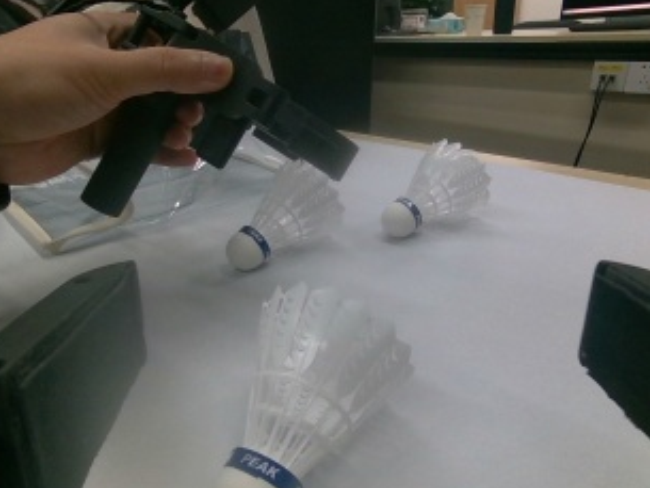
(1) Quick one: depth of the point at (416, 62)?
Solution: Estimated at 1718 millimetres.
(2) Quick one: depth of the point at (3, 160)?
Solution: Estimated at 219 millimetres.
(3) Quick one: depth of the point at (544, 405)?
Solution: Estimated at 186 millimetres.
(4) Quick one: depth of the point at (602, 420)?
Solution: Estimated at 178 millimetres.
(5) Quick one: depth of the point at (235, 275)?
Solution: Estimated at 298 millimetres.
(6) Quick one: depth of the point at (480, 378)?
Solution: Estimated at 203 millimetres.
